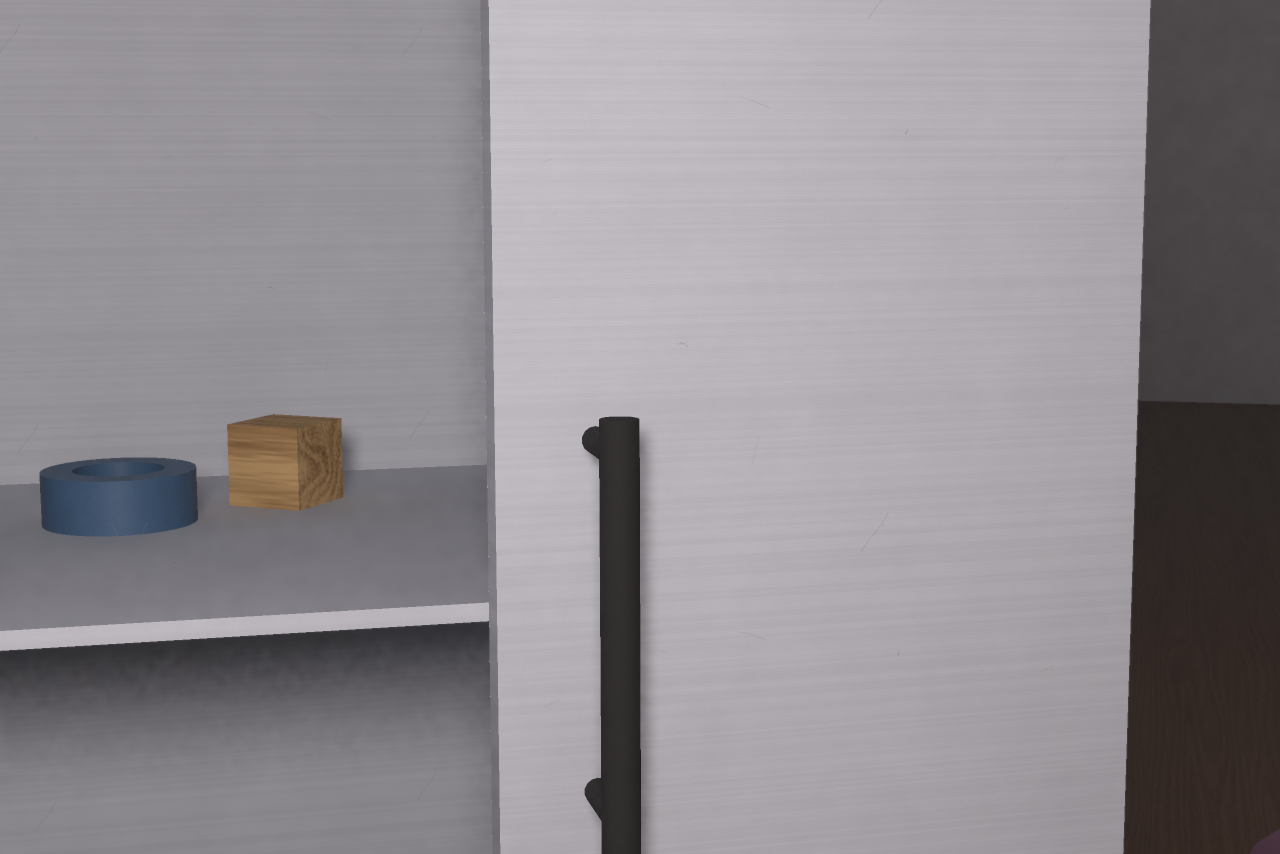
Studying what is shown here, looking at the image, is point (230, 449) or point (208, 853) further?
point (208, 853)

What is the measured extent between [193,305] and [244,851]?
22.9cm

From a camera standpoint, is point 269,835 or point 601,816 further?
point 269,835

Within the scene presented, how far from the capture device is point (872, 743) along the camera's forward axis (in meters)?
0.601

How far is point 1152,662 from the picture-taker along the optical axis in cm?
168.6

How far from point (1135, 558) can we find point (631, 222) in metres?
1.646

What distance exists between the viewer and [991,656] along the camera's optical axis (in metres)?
0.607

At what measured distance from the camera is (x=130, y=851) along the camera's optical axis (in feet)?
2.689

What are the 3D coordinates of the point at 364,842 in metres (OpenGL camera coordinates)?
(-0.117, -0.176, -0.843)

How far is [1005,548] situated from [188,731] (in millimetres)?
377

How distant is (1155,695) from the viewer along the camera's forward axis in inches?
62.40

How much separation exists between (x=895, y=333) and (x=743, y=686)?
0.113 meters

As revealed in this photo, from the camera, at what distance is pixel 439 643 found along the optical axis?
2.753ft

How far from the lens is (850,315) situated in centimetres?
58.1

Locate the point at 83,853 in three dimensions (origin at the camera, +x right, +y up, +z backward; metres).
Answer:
(-0.228, -0.175, -0.815)

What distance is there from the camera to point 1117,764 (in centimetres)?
62.2

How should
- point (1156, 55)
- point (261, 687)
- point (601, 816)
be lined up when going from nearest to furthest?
point (601, 816), point (261, 687), point (1156, 55)
